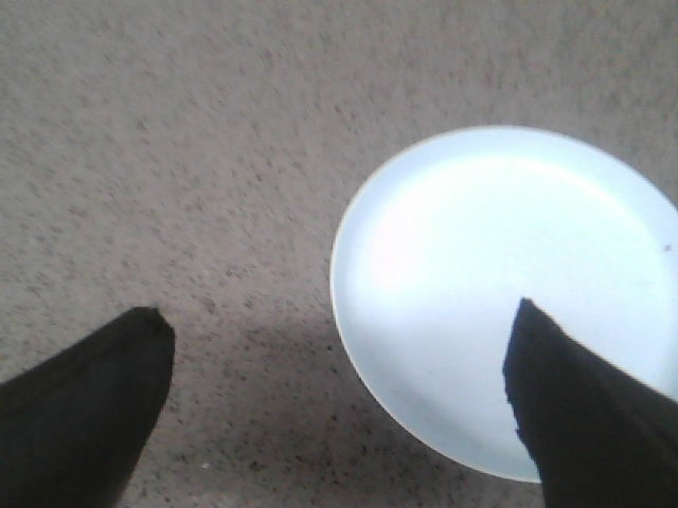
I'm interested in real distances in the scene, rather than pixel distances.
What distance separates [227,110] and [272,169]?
5.4cm

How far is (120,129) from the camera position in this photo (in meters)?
0.32

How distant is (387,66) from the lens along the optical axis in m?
0.34

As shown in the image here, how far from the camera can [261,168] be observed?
0.992 feet

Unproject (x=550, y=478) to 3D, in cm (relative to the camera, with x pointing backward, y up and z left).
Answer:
(-9.0, -4.3, -3.6)

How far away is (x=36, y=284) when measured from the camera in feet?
0.90

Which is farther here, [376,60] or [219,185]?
[376,60]

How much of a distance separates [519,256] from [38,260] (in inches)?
10.06

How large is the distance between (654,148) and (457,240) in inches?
5.15

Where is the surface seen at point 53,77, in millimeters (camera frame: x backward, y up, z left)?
(-339, 99, 185)

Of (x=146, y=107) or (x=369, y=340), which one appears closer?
(x=369, y=340)

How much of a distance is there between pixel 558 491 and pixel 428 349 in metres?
0.17

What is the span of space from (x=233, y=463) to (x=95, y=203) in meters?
0.16

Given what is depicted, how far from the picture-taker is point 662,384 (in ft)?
0.79

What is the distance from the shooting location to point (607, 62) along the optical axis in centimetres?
33.0

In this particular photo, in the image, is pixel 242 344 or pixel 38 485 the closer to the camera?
pixel 38 485

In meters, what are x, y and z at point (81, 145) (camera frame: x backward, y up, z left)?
(-0.313, 0.051, 0.155)

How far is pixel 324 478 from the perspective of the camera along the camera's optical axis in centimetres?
23.0

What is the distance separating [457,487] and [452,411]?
31mm

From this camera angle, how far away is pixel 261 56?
343 mm

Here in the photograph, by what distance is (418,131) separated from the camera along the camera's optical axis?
311mm

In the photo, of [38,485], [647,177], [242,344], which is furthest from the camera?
[647,177]

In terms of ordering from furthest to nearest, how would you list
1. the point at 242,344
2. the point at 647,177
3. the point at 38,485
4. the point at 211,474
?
the point at 647,177 > the point at 242,344 > the point at 211,474 > the point at 38,485
